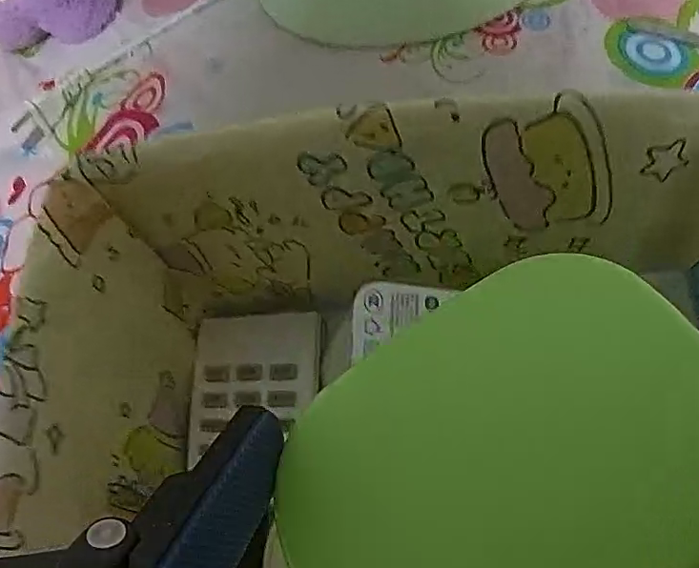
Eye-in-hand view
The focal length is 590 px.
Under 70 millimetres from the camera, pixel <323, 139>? No.
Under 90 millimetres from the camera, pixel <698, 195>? No.
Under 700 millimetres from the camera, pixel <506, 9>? Yes.
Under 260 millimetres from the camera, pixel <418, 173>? Yes.
